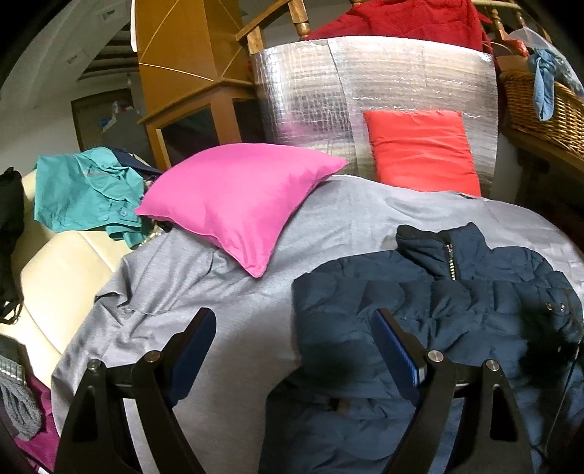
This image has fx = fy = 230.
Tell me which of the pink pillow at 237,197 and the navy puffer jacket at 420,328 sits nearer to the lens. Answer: the navy puffer jacket
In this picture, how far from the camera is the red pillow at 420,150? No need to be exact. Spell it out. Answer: twenty-four inches
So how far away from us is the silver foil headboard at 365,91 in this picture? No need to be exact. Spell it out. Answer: twenty-six inches
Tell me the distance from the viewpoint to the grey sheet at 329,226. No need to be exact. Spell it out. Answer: eighteen inches
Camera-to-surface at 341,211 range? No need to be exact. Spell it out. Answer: nineteen inches
